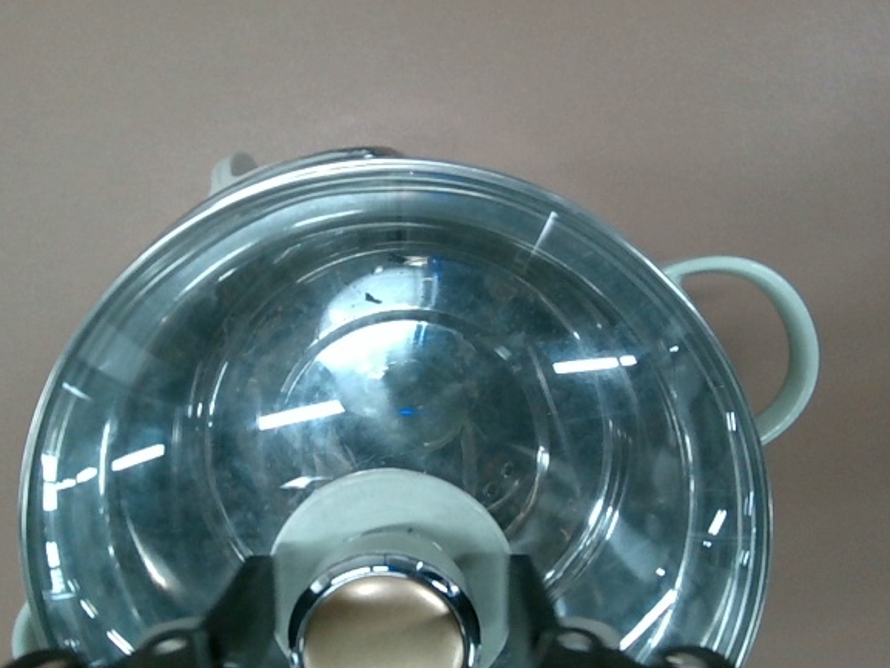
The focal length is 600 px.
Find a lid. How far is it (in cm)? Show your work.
Pixel: (346, 318)
Endpoints: (39, 409), (747, 409)
Size in pixels = 747 - 39 = 708 px
Physical size ≈ 22.5 cm
Distance = focal length · physical size / size in pixels = 600 · 22.5 / 708 = 19.1 cm
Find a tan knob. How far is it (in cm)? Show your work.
Pixel: (383, 657)
Endpoints: (303, 647), (466, 647)
Size in pixels = 466 - 303 = 163 px
Physical size ≈ 3.8 cm
Distance = focal length · physical size / size in pixels = 600 · 3.8 / 163 = 14.0 cm
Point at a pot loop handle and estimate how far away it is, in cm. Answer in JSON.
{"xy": [798, 387], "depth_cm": 22.8}
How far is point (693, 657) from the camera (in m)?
0.104
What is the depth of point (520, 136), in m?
0.303
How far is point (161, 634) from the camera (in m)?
0.114
